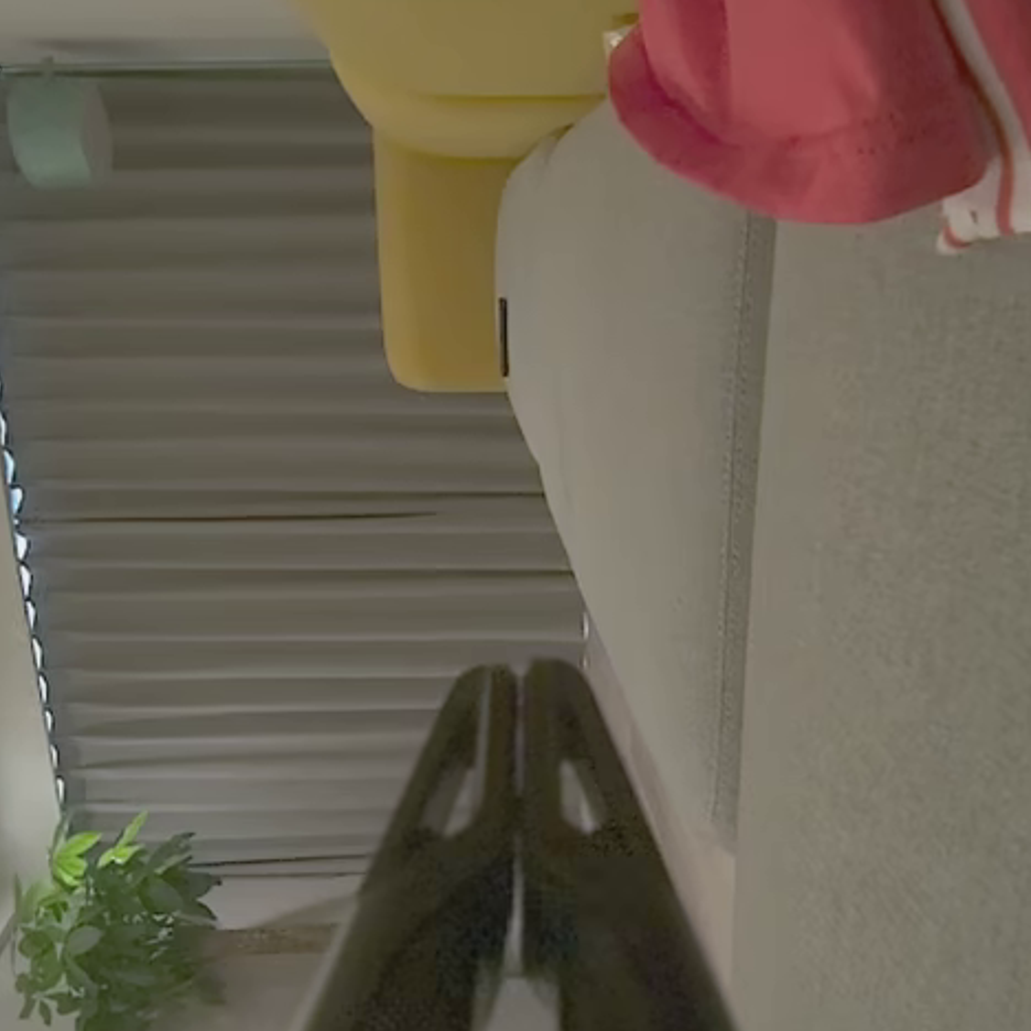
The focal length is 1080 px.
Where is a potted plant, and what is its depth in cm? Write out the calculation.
Pixel: (111, 915)
Edge pixels: (51, 857), (173, 1008)
Size in the image = √((173 − 51)² + (1008 − 857)²) = 194 px
True size ≈ 64.8 cm
Depth = focal length × true size / size in the image = 1080 × 64.8 / 194 = 360.7 cm
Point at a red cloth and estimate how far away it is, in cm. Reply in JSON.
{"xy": [853, 78], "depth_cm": 18.4}
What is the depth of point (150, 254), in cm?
362.8
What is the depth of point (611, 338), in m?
0.821
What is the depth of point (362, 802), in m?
4.289
